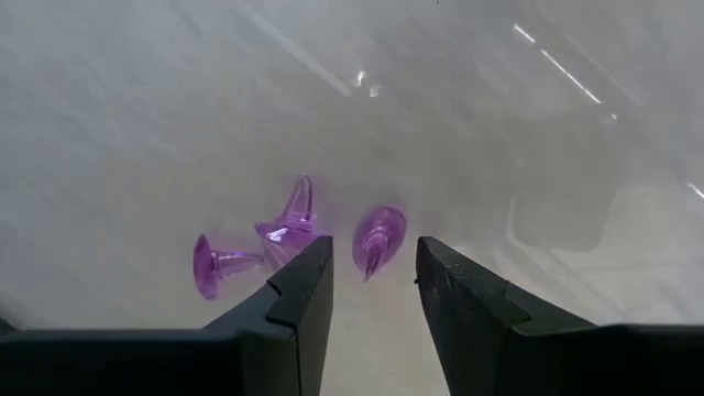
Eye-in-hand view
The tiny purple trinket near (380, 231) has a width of 1.5 cm.
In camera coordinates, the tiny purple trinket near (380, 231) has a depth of 11.5 cm.
